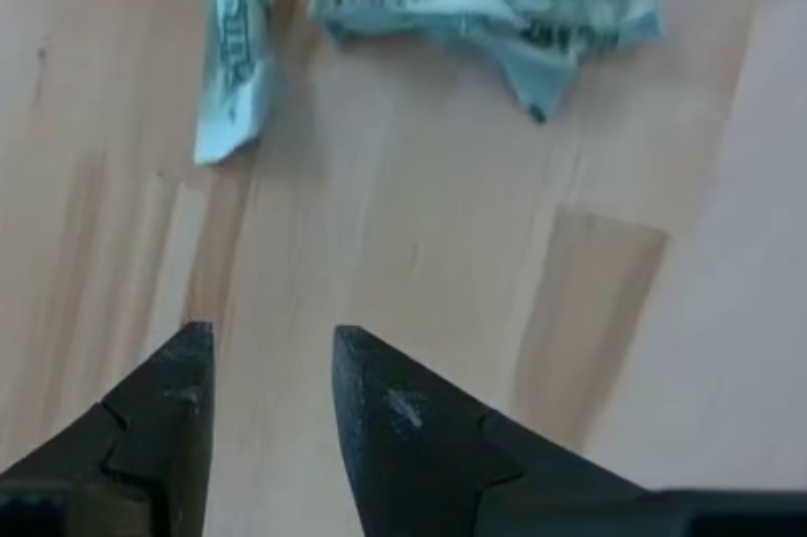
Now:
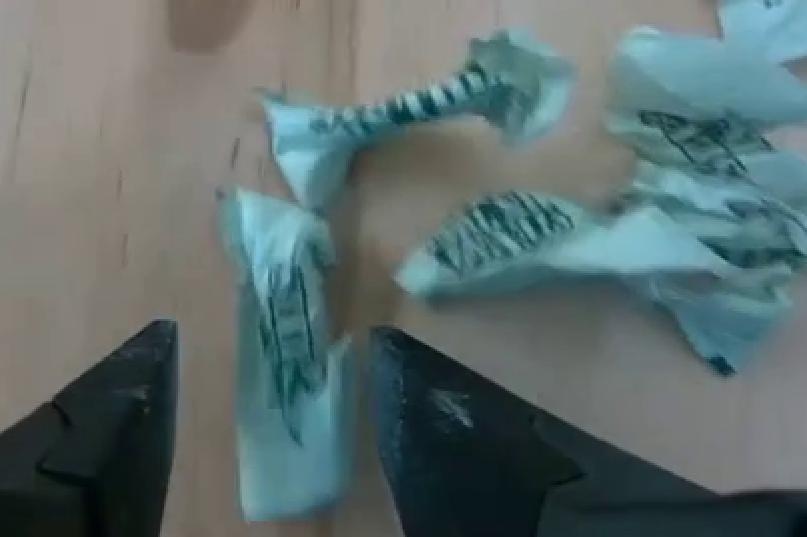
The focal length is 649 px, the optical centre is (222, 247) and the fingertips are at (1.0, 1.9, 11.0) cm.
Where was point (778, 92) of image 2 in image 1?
out of view
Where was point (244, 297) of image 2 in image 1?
[211, 24]
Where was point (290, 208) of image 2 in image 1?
out of view
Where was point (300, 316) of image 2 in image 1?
[242, 33]
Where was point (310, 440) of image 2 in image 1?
[239, 114]
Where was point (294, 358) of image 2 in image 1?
[237, 62]
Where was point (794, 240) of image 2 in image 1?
[589, 17]
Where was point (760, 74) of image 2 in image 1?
out of view
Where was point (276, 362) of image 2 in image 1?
[226, 66]
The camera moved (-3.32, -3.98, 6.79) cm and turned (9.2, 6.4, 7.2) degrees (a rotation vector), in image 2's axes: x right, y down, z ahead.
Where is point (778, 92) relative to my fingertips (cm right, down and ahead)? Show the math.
Match in image 1: out of view, so can't triangulate
Depth ≈ 10.9 cm
Right of the camera ≈ 9.5 cm
Down from the camera ≈ -2.6 cm
From the fingertips = (right, down, depth) − fingertips = (9.5, -2.6, 10.9) − (1.0, 1.9, 11.0) = (8.5, -4.5, -0.1) cm
Is that point where the fingertips would close? no
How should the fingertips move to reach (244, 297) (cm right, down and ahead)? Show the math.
Match in image 1: (211, 24)
Lens distortion: small
Without the rotation = (211, 24) rotated by (-9.2, -6.4, -7.2) degrees = (119, 141)
Shift in y = 141 − 297 = -156 px
Pixels from centre = 141 − 247 = -106 px
Depth = (focal length × move down − pixels from centre × move ahead) ÷ shift = (649 × (-3.98) − (-106) × 6.79) ÷ (-156) = (-2583.02 − (-719.74)) ÷ (-156) = -1863.28 ÷ (-156) = 11.9 cm
Right of the camera = (x − centre x) × depth ÷ focal length = (244 − 222) × 11.9 ÷ 649 = 0.4 cm
Down from the camera = (y − centre y) × depth ÷ focal length = (297 − 247) × 11.9 ÷ 649 = 0.9 cm
From the fingertips = (right, down, depth) − fingertips = (0.4, 0.9, 11.9) − (1.0, 1.9, 11.0) = (-0.6, -1.0, 0.9) cm
Is that point where the fingertips would close? maybe
